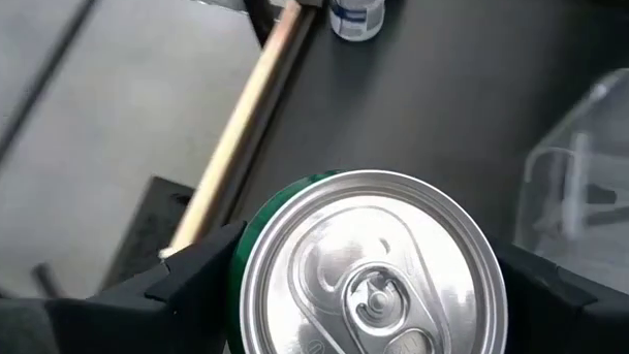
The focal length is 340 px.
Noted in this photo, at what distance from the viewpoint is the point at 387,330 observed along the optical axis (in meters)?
0.065

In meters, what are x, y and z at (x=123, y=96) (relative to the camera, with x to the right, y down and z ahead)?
(-0.742, -0.313, 1.306)

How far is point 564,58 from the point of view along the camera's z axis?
336 millimetres

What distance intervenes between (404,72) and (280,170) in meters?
0.164

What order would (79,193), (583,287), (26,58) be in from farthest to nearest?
(26,58) > (79,193) > (583,287)

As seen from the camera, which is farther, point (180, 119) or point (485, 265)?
point (180, 119)

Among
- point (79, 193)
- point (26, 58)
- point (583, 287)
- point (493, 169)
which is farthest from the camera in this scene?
point (26, 58)

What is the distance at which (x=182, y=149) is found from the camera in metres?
1.217

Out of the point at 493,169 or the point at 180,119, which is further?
the point at 180,119

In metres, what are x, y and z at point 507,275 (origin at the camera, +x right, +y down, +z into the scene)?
(0.044, 0.023, 0.075)

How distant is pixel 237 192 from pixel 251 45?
1126 millimetres

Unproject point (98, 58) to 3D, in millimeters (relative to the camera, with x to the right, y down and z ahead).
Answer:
(-881, -485, 1372)

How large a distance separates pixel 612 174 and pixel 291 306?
0.367 meters

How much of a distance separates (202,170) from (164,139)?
202 millimetres

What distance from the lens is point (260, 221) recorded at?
0.257 feet

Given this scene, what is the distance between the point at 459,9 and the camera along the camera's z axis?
0.361m

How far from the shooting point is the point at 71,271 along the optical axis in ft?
3.753

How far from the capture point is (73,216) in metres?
1.193

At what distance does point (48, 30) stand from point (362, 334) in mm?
1922

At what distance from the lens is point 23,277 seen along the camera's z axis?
3.778 feet

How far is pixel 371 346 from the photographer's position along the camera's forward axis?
0.211 ft

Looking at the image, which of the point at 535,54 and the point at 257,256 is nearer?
the point at 257,256

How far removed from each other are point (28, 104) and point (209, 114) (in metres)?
0.762
